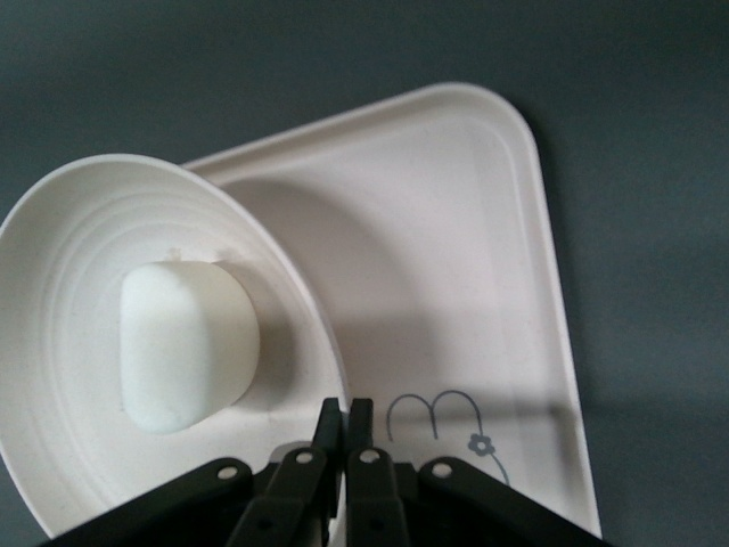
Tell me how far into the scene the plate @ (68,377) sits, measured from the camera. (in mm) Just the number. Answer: 215
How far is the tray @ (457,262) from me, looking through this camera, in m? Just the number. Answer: 0.174
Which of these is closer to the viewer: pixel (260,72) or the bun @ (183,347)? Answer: bun @ (183,347)
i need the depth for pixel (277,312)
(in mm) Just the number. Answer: 184
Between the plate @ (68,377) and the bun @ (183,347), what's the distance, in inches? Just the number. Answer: 4.3
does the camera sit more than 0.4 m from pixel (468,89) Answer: Nope
